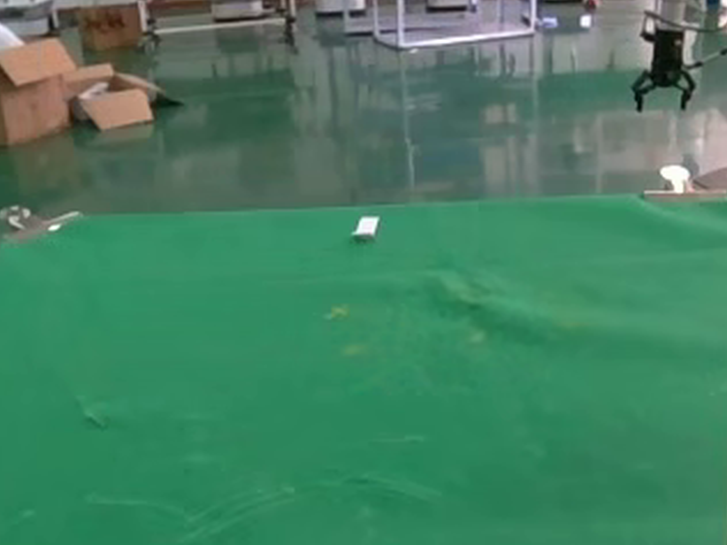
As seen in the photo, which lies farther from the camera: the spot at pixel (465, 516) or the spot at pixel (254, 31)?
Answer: spot at pixel (254, 31)
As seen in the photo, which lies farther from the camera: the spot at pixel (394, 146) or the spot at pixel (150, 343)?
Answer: spot at pixel (394, 146)
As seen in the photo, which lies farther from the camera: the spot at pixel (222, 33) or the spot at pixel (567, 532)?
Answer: spot at pixel (222, 33)
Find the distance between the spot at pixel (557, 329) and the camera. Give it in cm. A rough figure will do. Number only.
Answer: 70
